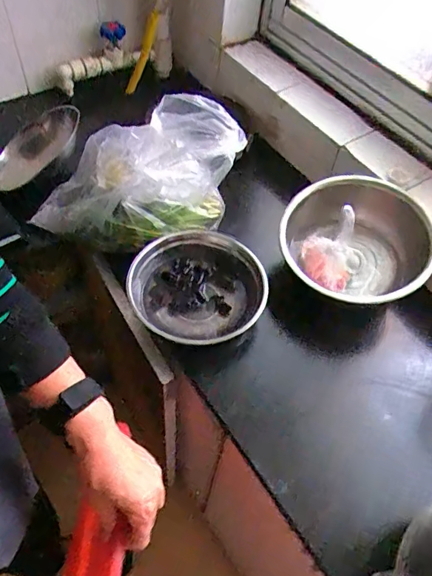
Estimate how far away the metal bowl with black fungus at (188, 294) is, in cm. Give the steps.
Endpoints: (125, 287), (268, 287)
Real size: about 24.0 cm
Apparent size = 268 - 125 = 143 px
Focal length: about 460 px
Distance from the camera = focal length * real size / apparent size = 460 * 24.0 / 143 = 77.2 cm
